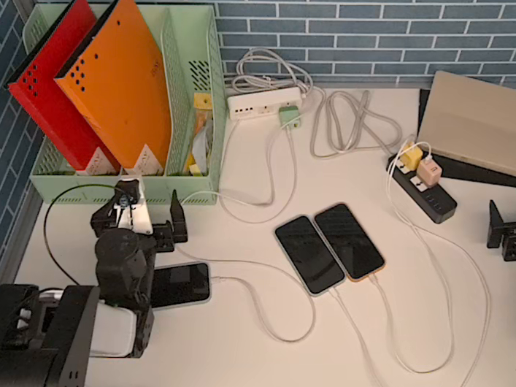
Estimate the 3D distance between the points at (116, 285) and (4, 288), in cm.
19.5
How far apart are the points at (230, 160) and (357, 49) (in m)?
0.372
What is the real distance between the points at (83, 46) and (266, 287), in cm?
50.0
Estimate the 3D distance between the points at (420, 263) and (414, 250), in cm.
2.7
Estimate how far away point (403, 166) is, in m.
1.059
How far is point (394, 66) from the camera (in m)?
1.234
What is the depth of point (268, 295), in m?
0.922
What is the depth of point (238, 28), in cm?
114.8
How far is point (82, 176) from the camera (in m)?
0.971
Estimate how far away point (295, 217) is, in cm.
100.5
